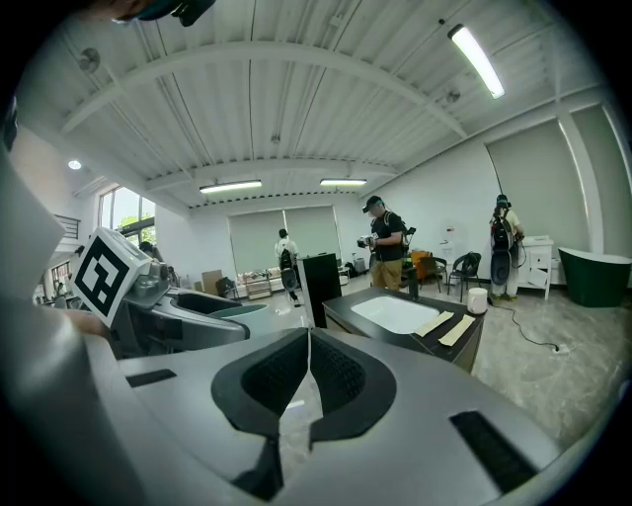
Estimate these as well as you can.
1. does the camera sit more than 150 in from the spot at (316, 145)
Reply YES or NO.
NO.
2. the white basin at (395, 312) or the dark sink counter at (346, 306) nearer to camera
The white basin.
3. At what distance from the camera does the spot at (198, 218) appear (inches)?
Approximately 142.4 in.
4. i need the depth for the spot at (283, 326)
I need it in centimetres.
Approximately 232.8 cm.
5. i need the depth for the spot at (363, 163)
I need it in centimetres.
Approximately 292.6 cm.
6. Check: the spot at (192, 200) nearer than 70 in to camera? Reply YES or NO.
NO.
